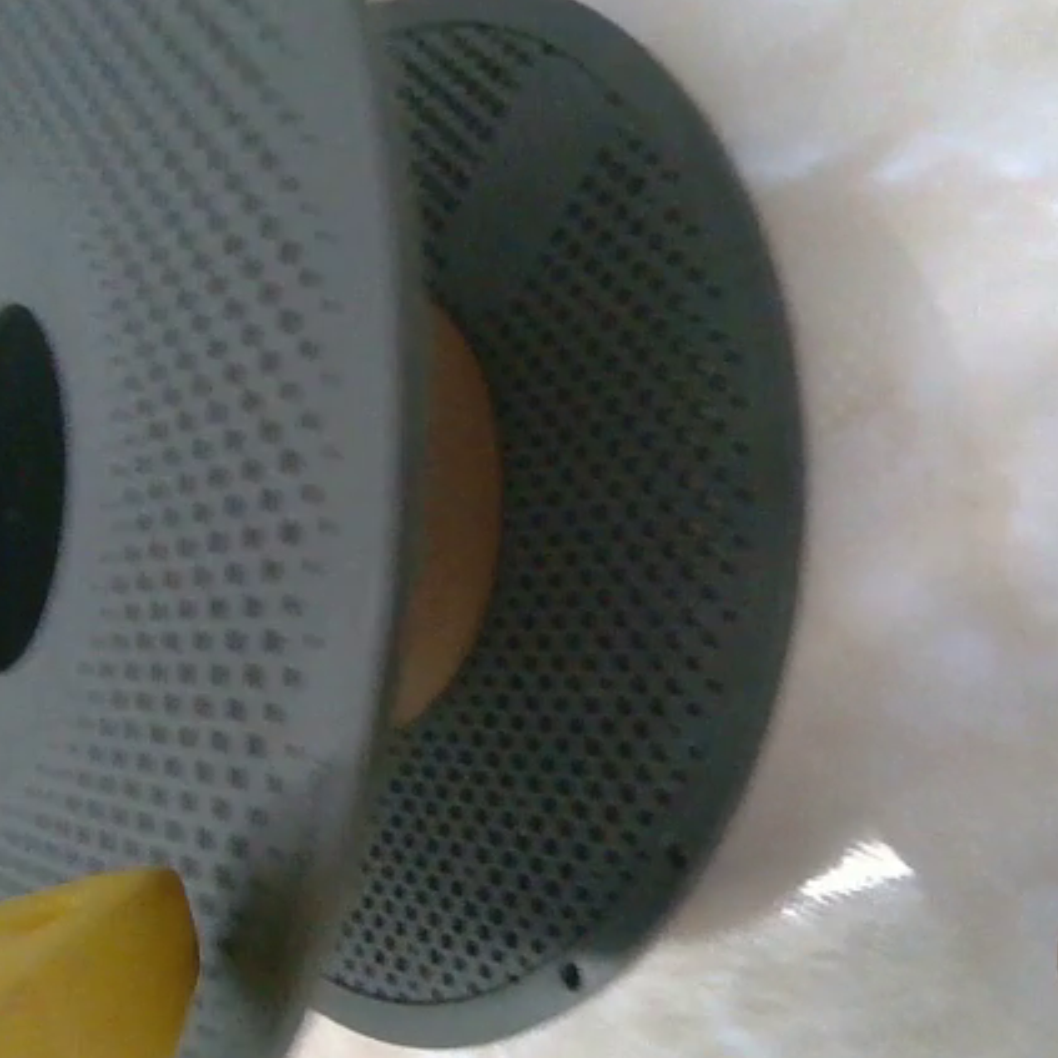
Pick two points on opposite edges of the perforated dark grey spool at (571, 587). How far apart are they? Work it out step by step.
Actual span ≈ 15.9 cm
Edges: (544, 1016), (607, 23)
Span in pixels = √((607 - 544)² + (1016 - 23)²) = 995 px
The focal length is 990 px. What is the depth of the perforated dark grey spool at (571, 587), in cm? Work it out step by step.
Distance from the camera = focal length · actual span / span in pixels = 990 · 15.9 / 995 = 15.8 cm
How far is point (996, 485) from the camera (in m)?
0.12
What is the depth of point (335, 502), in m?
0.09
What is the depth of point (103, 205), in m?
0.12
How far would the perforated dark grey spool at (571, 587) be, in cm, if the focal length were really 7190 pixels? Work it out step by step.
Distance from the camera = focal length · actual span / span in pixels = 7190 · 15.9 / 995 = 114.9 cm
